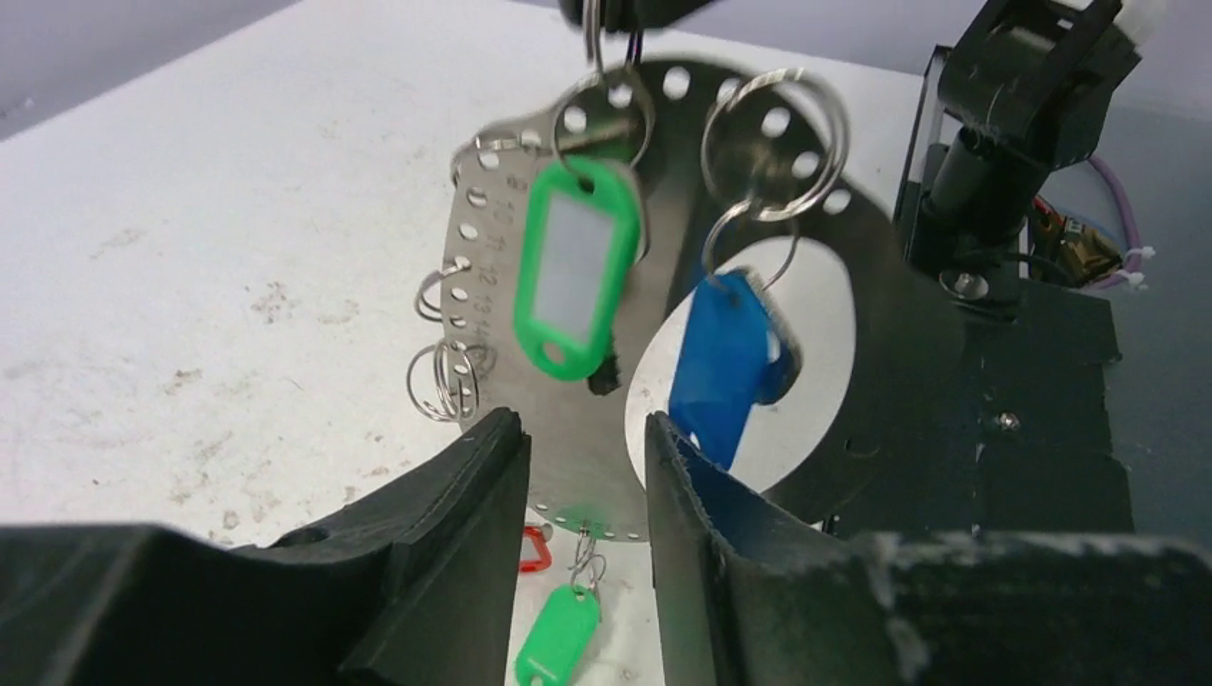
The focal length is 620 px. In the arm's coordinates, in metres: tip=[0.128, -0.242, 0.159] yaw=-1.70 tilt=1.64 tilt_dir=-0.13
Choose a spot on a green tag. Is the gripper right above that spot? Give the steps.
Green tag: at (566, 625)
Where the gripper would land: (582, 625)
Offset right in the image ≈ -0.006 m
Offset up in the image ≈ 0.000 m
Image right, in the arm's axes = (cos(yaw), sin(yaw)) = (cos(-1.70), sin(-1.70)) = (-0.129, -0.992)
Image up, in the arm's axes = (-sin(yaw), cos(yaw)) = (0.992, -0.129)
Move = offset right * image right + offset up * image up = -0.006 * (-0.129, -0.992) + 0.000 * (0.992, -0.129) = (0.001, 0.006) m
Target = tip + move = (0.128, -0.242) + (0.001, 0.006) = (0.129, -0.236) m
Length of the move = sqrt(0.001^2 + 0.006^2) = 0.006 m
Lined up (within 0.02 m)? 0.006 < 0.02, so yes
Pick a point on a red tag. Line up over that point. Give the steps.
Red tag: at (536, 556)
Where the gripper would land: (582, 625)
Offset right in the image ≈ -0.022 m
Offset up in the image ≈ 0.035 m
Image right, in the arm's axes = (cos(yaw), sin(yaw)) = (cos(-1.70), sin(-1.70)) = (-0.129, -0.992)
Image up, in the arm's axes = (-sin(yaw), cos(yaw)) = (0.992, -0.129)
Move = offset right * image right + offset up * image up = -0.022 * (-0.129, -0.992) + 0.035 * (0.992, -0.129) = (0.038, 0.017) m
Target = tip + move = (0.128, -0.242) + (0.038, 0.017) = (0.166, -0.225) m
Length of the move = sqrt(0.038^2 + 0.017^2) = 0.042 m
Lined up before the move (within 0.02 m)? 0.042 >= 0.02, so no
